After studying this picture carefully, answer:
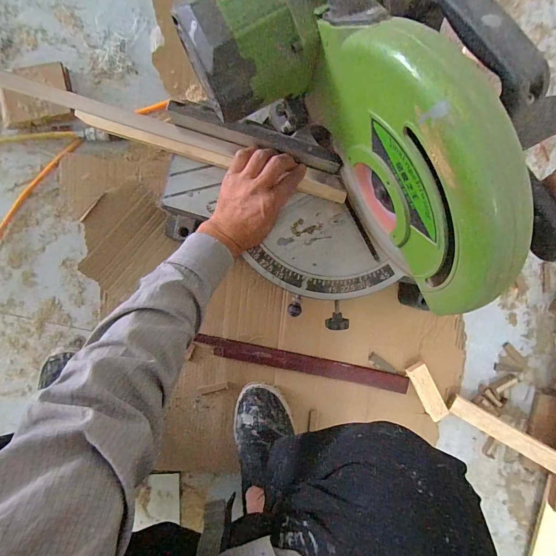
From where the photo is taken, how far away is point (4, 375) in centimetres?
52.4

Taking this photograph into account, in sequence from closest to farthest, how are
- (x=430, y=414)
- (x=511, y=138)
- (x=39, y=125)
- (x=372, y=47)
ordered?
(x=511, y=138) < (x=372, y=47) < (x=39, y=125) < (x=430, y=414)

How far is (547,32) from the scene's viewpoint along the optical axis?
51.9 centimetres

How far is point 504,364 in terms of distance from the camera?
58.8cm

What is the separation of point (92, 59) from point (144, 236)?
278mm

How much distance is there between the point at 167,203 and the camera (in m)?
0.450

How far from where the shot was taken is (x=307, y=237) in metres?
0.468

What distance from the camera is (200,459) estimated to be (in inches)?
22.15

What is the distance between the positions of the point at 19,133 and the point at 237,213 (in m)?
0.385

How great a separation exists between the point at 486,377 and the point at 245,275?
19.30 inches

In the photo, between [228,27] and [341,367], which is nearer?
[228,27]

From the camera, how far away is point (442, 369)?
1.908 ft

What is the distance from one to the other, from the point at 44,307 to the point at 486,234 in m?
0.621

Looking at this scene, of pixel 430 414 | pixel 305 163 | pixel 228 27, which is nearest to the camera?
pixel 228 27

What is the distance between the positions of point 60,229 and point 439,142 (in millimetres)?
562

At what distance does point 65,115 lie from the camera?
473mm

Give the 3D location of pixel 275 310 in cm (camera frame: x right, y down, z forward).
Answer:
(-0.4, 5.7, 55.3)

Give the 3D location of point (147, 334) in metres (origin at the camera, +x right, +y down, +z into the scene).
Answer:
(-0.122, 0.053, 0.293)

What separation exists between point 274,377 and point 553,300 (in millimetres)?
540

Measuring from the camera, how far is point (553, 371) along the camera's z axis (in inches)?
23.30

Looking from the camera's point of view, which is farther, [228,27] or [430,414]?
[430,414]

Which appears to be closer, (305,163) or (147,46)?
(305,163)

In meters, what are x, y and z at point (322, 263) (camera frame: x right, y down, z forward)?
(0.067, -0.022, 0.474)
